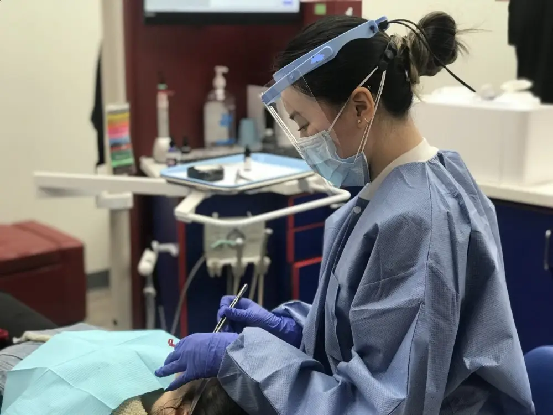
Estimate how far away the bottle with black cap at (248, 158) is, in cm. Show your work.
Endpoints: (247, 145), (247, 171)
Actual size ≈ 8.2 cm
Size in the image = 171 − 145 = 26 px
Focal length ≈ 660 px
Depth = focal length × actual size ÷ size in the image = 660 × 8.2 ÷ 26 = 208.2 cm
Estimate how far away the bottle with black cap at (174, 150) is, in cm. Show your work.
Endpoints: (172, 138), (168, 166)
Actual size ≈ 9.9 cm
Size in the image = √((172 − 168)² + (166 − 138)²) = 28 px
Depth = focal length × actual size ÷ size in the image = 660 × 9.9 ÷ 28 = 233.4 cm
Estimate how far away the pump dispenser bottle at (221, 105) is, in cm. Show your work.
Endpoints: (219, 65), (219, 145)
Actual size ≈ 31.0 cm
Size in the image = 145 − 65 = 80 px
Depth = focal length × actual size ÷ size in the image = 660 × 31.0 ÷ 80 = 255.8 cm
